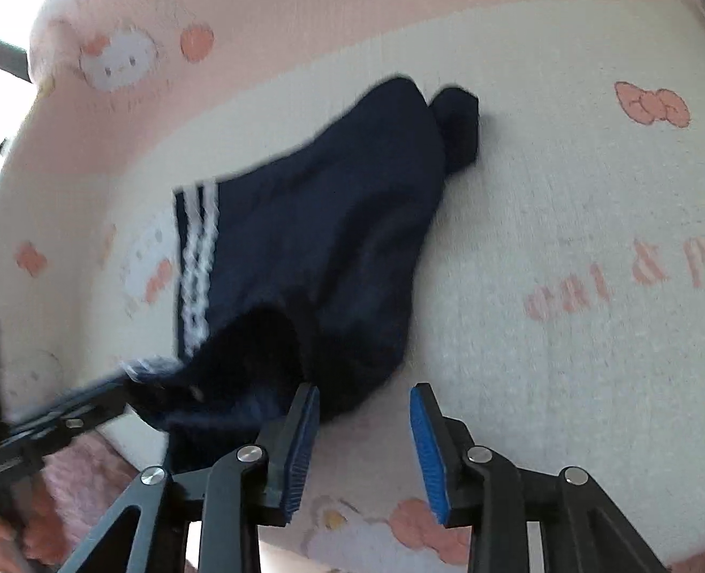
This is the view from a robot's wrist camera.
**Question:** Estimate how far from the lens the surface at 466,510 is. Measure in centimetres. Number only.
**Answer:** 5.8

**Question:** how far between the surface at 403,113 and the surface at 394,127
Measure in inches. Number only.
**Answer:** 0.4

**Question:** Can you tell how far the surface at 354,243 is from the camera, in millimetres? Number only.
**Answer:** 147

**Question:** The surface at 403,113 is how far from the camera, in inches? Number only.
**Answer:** 5.9

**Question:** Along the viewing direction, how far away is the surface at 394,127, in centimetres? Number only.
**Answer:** 15.1

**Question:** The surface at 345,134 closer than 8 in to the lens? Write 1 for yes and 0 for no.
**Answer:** 1

